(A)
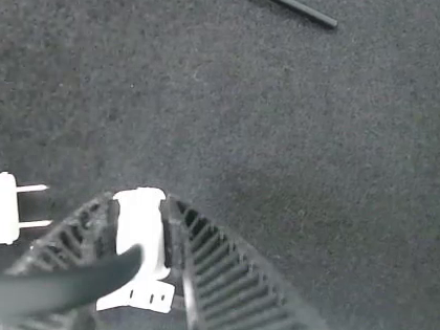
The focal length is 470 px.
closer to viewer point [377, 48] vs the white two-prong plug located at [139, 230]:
The white two-prong plug located at [139, 230].
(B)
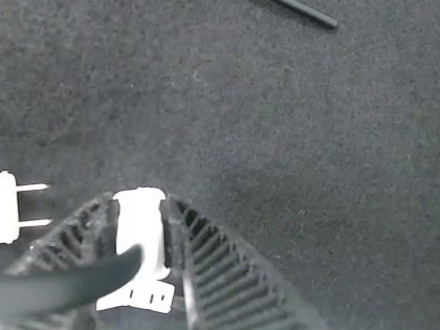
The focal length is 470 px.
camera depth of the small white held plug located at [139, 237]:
120mm.
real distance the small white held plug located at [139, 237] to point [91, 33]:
100mm.
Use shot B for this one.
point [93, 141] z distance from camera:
178mm.
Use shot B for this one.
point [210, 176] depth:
182mm.
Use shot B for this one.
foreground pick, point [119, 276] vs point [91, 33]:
Point [119, 276].
